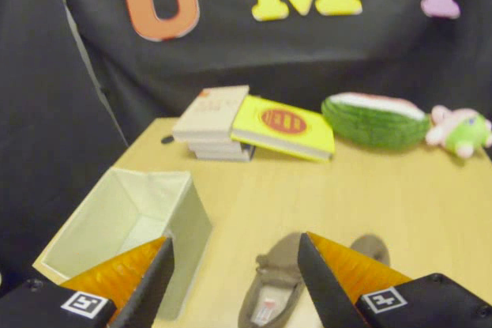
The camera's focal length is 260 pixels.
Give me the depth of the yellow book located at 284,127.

63.7 cm

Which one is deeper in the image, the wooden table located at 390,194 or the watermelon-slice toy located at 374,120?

The watermelon-slice toy

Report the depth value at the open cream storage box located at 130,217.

51.1 cm

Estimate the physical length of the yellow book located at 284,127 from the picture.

25.9 cm

